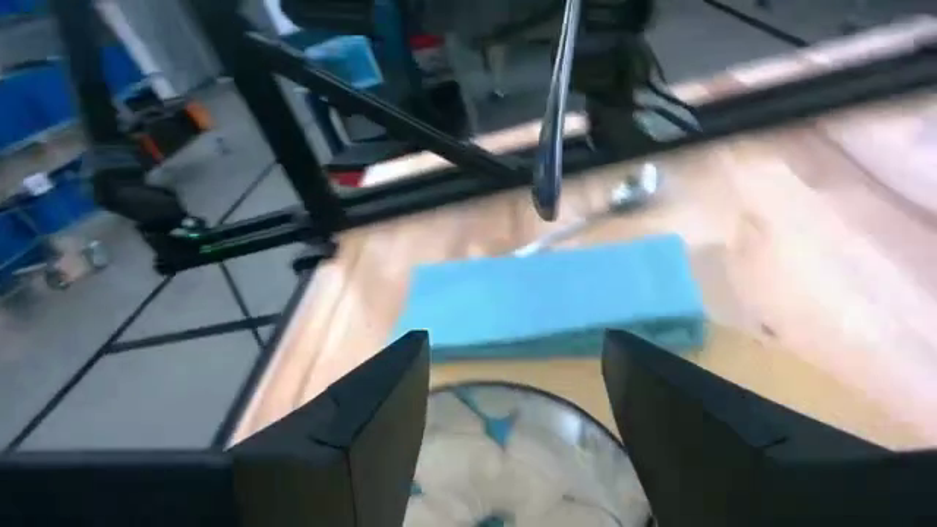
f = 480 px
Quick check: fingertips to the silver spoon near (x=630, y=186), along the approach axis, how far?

Looks like 0.368 metres.

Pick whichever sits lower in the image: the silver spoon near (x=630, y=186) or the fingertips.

In the image, the fingertips appear lower than the silver spoon near (x=630, y=186).

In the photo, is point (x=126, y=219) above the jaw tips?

Yes.

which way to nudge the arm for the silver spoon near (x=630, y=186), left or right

My answer: right.

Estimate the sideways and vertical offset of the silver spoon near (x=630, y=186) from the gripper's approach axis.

Go 0.146 metres to the right and 0.034 metres down.

